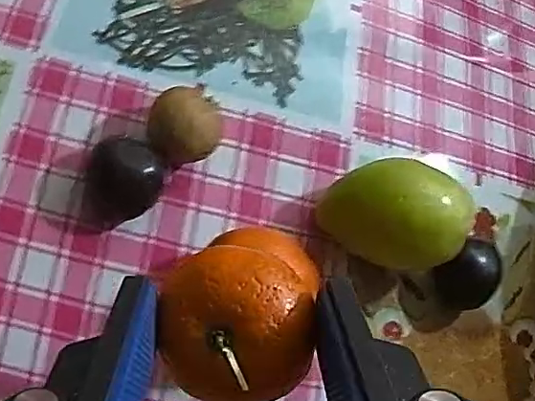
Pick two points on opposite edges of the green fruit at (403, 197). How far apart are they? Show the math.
Real span ~ 3.7 cm
Edges: (371, 261), (421, 162)
Span in the image = sqrt((421 - 371)**2 + (261 - 162)**2) = 111 px
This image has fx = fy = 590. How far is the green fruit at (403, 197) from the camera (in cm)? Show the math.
Depth = focal length * real span / span in the image = 590 * 3.7 / 111 = 19.7 cm
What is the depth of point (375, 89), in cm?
23.4
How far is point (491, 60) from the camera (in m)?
0.259
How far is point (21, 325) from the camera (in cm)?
16.8
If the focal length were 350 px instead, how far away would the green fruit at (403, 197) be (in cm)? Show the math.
Depth = focal length * real span / span in the image = 350 * 3.7 / 111 = 11.7 cm
